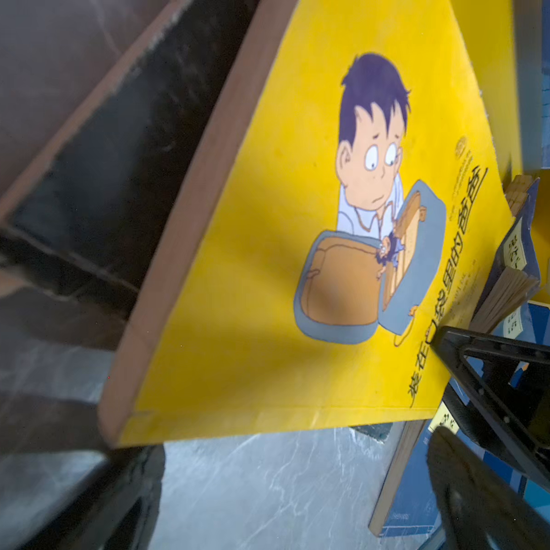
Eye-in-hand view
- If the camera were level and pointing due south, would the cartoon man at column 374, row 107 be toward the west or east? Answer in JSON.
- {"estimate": "west"}
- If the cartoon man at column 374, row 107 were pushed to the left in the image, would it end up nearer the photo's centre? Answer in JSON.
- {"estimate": "yes"}
